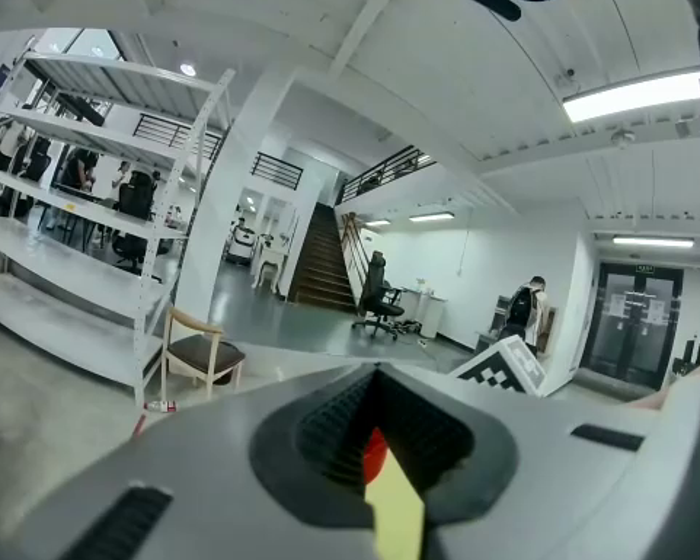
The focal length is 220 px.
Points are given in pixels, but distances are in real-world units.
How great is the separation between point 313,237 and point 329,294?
3.848 ft

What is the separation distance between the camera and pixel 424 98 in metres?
1.563

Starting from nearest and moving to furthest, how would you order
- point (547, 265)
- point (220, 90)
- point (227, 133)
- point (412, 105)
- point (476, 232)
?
point (220, 90) → point (227, 133) → point (412, 105) → point (547, 265) → point (476, 232)

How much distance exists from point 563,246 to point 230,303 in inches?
165.83

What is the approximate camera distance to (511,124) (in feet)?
4.672

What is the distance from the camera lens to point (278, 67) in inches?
48.72

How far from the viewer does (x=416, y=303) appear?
3.885 m

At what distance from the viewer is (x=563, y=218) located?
2.073 metres

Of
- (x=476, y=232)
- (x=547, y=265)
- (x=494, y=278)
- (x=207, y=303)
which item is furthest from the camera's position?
(x=476, y=232)

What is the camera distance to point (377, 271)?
3.187 metres

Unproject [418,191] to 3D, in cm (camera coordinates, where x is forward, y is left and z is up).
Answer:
(354.0, -119.0, 156.4)

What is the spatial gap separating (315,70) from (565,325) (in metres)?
3.904

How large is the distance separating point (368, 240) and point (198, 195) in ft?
12.905

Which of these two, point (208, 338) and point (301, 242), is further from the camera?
point (301, 242)

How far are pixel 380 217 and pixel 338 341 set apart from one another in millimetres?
3102

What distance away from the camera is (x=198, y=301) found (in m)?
1.460

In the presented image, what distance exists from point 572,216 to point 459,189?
170.1 centimetres

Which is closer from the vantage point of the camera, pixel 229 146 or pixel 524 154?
pixel 229 146

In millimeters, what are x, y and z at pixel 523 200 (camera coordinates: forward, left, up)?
(2546, -2560, 1166)

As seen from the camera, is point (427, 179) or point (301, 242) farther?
point (301, 242)

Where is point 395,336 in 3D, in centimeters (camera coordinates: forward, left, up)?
(298.5, -61.9, -80.1)

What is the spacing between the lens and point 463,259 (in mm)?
3482

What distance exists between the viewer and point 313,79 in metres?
1.410
